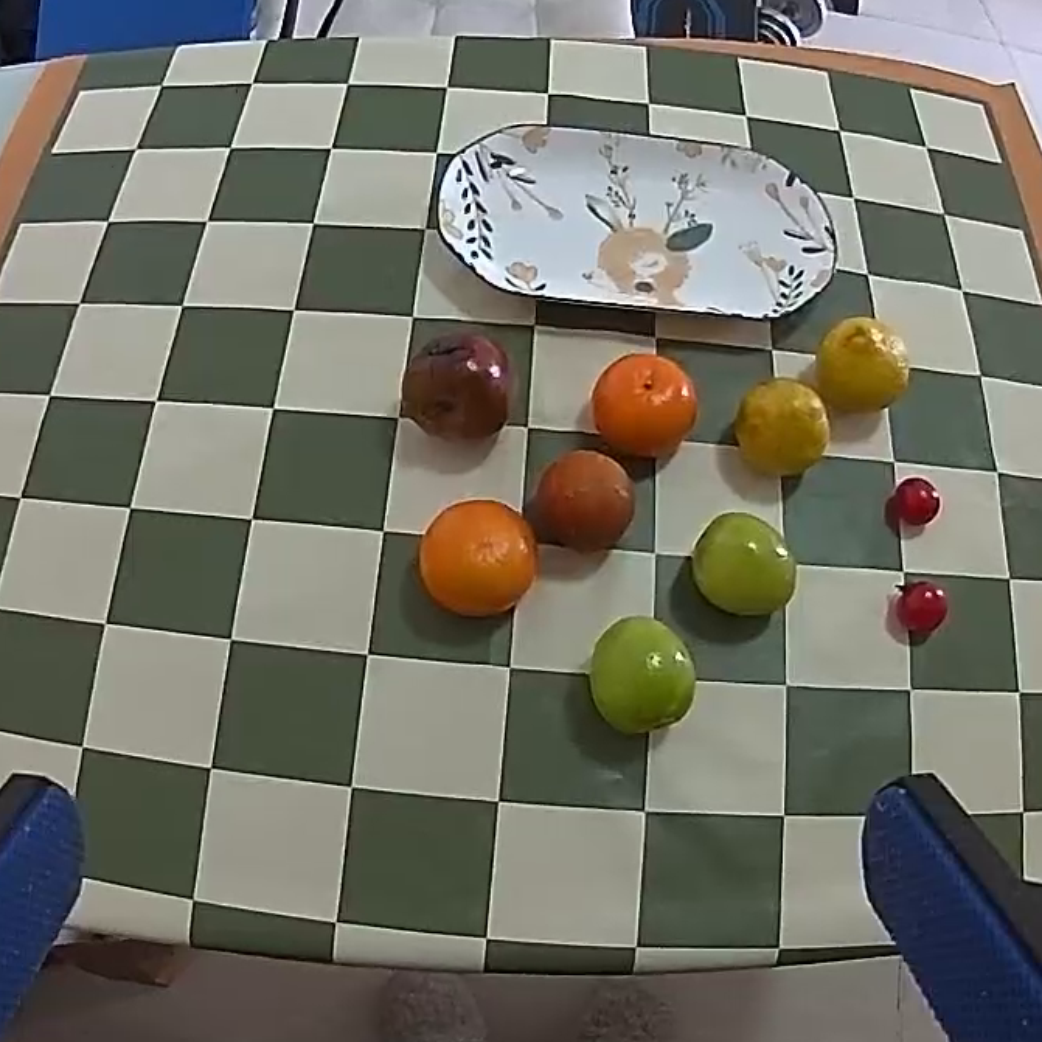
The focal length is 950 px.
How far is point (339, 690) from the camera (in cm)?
52.2
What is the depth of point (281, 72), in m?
0.72
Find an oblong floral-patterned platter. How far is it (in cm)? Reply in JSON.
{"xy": [569, 215], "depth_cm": 64.4}
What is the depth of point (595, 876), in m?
0.48
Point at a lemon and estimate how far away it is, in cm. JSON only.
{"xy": [784, 424], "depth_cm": 53.2}
